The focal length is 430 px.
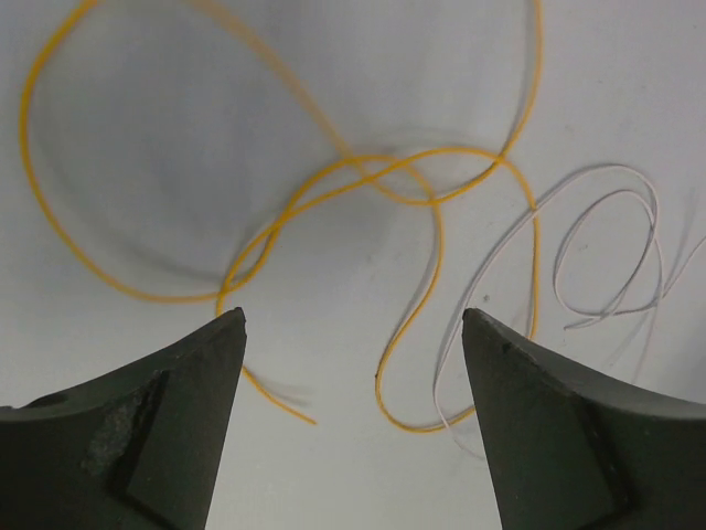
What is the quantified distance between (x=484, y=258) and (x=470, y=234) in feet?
0.06

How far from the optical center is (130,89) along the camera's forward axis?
130 mm

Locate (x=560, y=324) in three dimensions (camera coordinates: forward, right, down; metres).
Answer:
(0.245, 0.117, 0.032)

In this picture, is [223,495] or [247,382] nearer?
[247,382]

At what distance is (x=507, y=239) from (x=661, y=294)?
0.14m

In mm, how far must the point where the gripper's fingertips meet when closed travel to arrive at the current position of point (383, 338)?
58

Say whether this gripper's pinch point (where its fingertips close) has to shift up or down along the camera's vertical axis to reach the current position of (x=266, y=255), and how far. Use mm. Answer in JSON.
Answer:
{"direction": "up", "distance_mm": 23}

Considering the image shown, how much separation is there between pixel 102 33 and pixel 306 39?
60 mm

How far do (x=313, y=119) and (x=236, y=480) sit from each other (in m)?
0.17

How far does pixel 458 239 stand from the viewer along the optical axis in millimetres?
196

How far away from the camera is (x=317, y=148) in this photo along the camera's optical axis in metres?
0.16

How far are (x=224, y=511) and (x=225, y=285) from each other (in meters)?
0.12

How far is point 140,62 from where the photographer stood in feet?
0.42

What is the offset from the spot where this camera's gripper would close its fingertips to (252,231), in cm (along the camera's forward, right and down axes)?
(1.2, -3.7, -3.2)

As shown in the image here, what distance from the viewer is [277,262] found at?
0.557 ft

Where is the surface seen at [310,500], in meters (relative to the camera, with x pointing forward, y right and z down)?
(0.232, -0.025, 0.126)

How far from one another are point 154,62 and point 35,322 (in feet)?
0.32

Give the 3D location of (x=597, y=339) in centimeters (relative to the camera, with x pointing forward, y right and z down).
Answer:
(26.4, 14.8, 4.4)

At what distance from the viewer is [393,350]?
0.21 metres

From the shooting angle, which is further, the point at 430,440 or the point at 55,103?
the point at 430,440

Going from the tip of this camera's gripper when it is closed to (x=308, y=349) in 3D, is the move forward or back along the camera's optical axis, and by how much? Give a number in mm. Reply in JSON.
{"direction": "forward", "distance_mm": 42}

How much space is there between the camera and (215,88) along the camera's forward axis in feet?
0.45

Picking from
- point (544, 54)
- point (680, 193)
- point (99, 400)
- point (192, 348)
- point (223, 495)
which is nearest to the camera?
point (99, 400)

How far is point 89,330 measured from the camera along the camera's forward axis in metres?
0.15

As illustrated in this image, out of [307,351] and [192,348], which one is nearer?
[192,348]

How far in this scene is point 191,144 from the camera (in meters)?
0.14

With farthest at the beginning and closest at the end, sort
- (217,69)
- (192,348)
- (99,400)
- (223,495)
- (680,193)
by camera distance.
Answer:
1. (680,193)
2. (223,495)
3. (217,69)
4. (192,348)
5. (99,400)
